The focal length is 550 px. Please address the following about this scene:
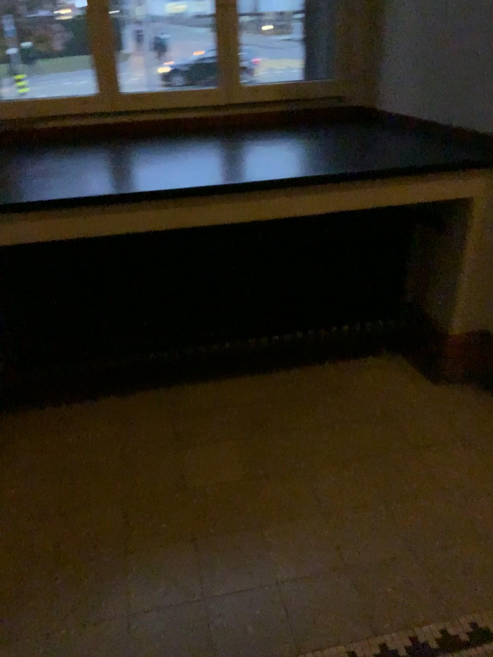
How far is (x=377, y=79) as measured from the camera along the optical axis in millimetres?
2518

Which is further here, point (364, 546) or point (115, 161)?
point (115, 161)

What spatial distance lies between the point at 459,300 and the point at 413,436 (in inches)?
21.6

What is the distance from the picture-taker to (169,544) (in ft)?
5.31

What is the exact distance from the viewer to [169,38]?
2.41 meters

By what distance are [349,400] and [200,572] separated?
942 millimetres

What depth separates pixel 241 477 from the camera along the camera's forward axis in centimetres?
185

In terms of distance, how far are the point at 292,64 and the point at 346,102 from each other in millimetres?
718

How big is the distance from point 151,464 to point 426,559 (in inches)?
36.7

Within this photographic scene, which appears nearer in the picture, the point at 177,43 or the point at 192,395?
the point at 192,395

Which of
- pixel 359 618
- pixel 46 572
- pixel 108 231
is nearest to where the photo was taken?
pixel 359 618

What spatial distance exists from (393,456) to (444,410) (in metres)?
0.36

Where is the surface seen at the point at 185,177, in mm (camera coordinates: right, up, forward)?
(-226, 539, 2051)

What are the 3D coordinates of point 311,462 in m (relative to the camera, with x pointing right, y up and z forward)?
(0.23, -0.49, 1.90)

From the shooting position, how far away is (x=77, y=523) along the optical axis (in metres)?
1.70

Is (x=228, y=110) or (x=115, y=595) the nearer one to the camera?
(x=115, y=595)

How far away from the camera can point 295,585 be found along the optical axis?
148 cm

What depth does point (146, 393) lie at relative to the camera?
2291mm

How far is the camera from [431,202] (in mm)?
2014

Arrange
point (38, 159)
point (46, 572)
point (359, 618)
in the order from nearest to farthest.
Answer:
point (359, 618)
point (46, 572)
point (38, 159)

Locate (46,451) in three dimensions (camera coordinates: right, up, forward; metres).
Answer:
(-0.73, -0.48, 2.00)

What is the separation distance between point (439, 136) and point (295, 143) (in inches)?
29.0

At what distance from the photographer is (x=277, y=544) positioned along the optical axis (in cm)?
160
